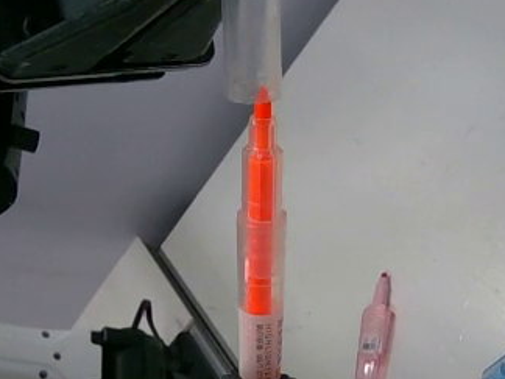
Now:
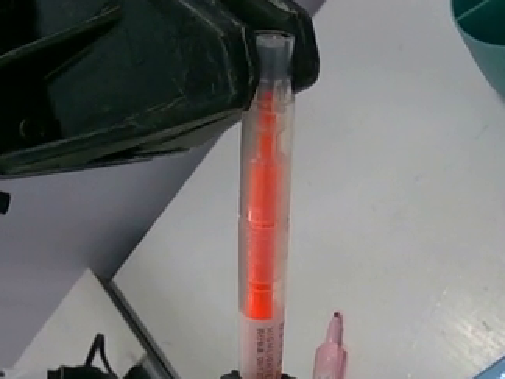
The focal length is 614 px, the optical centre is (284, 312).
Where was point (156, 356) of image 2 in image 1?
[203, 322]
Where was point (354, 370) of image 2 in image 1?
[403, 331]
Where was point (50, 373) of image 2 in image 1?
[94, 334]
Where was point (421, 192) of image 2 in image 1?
[474, 144]
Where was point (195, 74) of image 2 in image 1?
moved
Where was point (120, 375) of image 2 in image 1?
[167, 340]
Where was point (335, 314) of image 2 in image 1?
[383, 274]
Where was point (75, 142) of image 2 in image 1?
[64, 33]
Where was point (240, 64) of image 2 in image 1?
moved
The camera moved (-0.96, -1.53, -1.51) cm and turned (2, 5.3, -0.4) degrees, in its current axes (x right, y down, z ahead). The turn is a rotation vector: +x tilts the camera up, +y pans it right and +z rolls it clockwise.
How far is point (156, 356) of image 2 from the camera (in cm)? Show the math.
Match in image 1: (203, 322)
Lens distortion: small
Without the rotation = (203, 322) rotated by (-2, -5.3, 0.4) degrees = (144, 343)
Shift in y = 343 - 356 = -13 px
Pixels from centre = 343 - 312 = 31 px
Depth = (focal length · move down - pixels from centre · move ahead) / shift = (614 · (-1.53) - 31 · (-1.51)) / (-13) = (-939.42 - (-46.81)) / (-13) = -892.61 / (-13) = 68.7 cm
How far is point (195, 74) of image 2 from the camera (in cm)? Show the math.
Match in image 1: it moved, so can't triangulate
Estimated depth ≈ 11.1 cm
